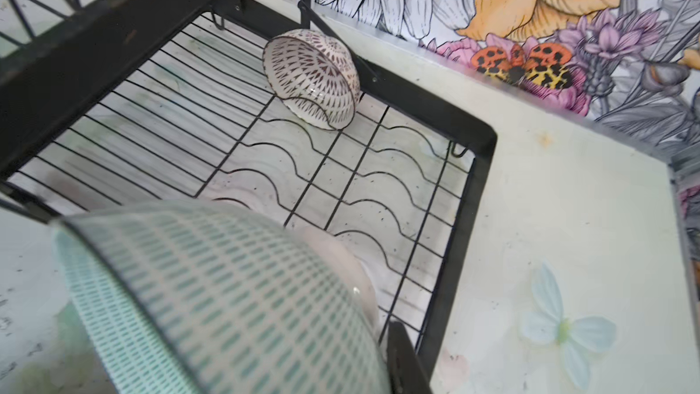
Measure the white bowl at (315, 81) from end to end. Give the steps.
Real span ≈ 11.2 cm
Endpoints: (292, 30), (337, 129)
Span in the image = sqrt((337 - 292)^2 + (129 - 30)^2) = 109 px
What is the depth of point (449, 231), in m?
0.32
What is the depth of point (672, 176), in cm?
48.8
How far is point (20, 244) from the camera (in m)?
0.27
